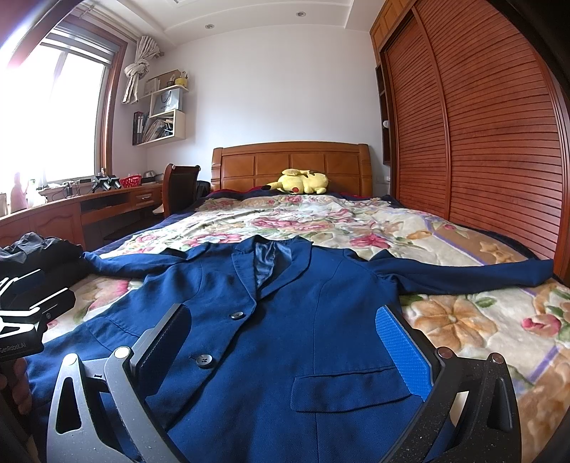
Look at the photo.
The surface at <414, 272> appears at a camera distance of 32.7 centimetres.
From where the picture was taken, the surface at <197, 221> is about 106.6 centimetres away.
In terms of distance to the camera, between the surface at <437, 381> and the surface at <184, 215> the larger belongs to the surface at <184, 215>.
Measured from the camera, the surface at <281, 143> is 179.2 centimetres away.
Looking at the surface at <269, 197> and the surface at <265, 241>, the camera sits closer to the surface at <265, 241>.
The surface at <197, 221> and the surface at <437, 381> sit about 114.2 centimetres from each other.
